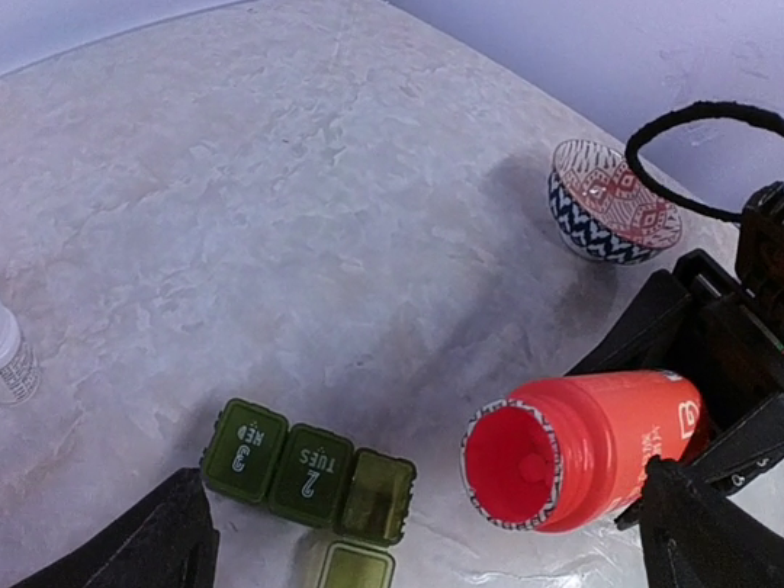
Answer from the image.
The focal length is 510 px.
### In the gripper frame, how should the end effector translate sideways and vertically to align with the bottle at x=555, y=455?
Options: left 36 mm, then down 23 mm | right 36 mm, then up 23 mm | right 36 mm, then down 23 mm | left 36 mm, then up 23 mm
right 36 mm, then down 23 mm

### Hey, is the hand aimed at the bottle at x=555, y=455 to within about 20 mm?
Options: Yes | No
No

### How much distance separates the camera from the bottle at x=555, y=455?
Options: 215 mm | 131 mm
131 mm

